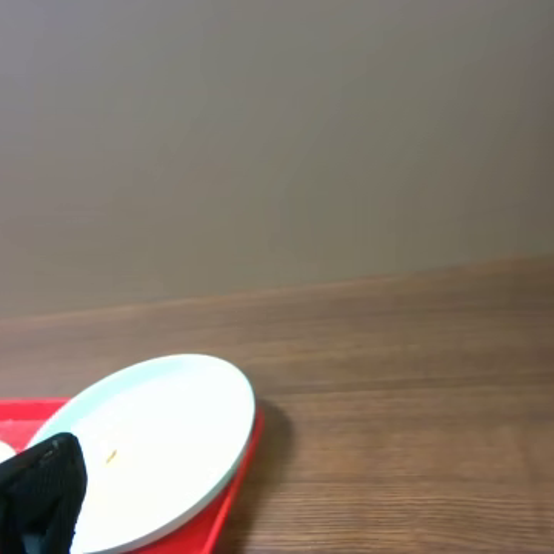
> Along the line the hand is pointing, how far ahead of the fingertips does the plate @ <170, 439> lie?
1. 13cm 2. 74cm 3. 41cm 4. 23cm
4. 23cm
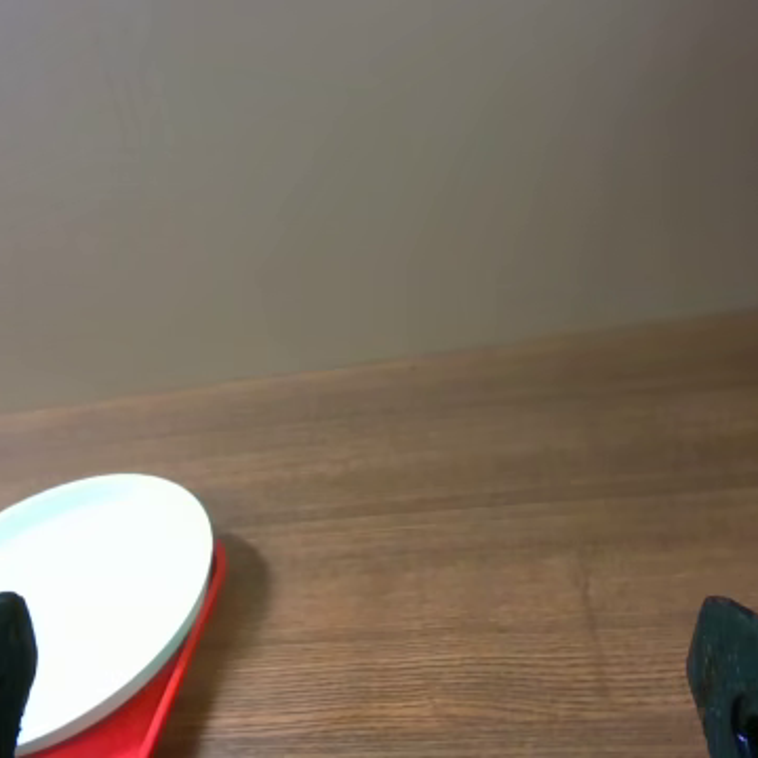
> Along the line the hand is pointing, how far ahead of the fingertips does the plate @ <74, 569> lie?
1. 46cm 2. 85cm 3. 25cm
3. 25cm
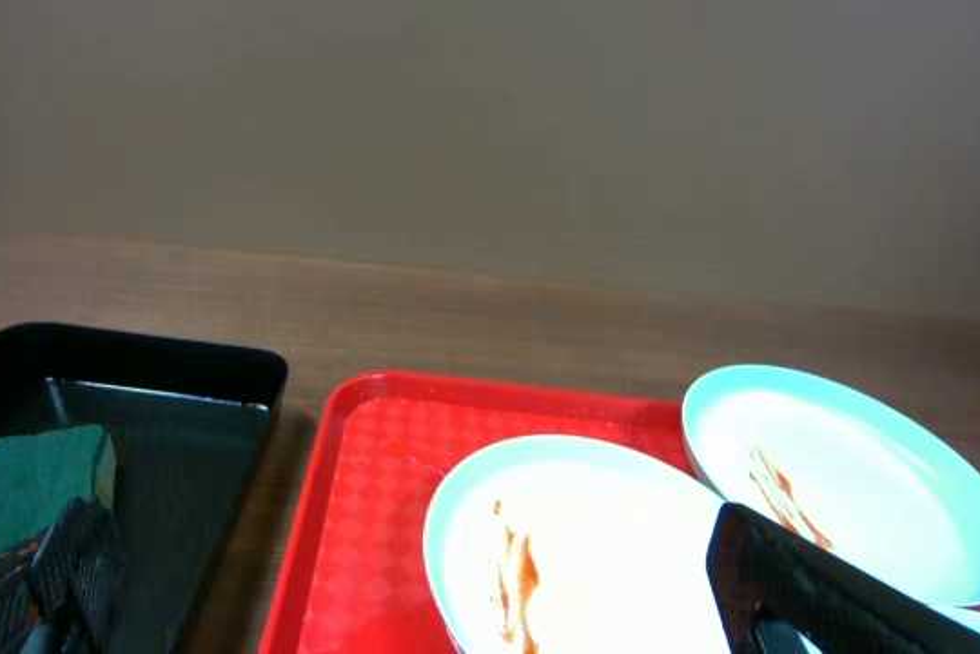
> Along the line the hand is pointing, how far ahead of the fingertips does the sponge @ <35, 491> lie?
1. 14cm 2. 22cm 3. 59cm 4. 36cm
1. 14cm
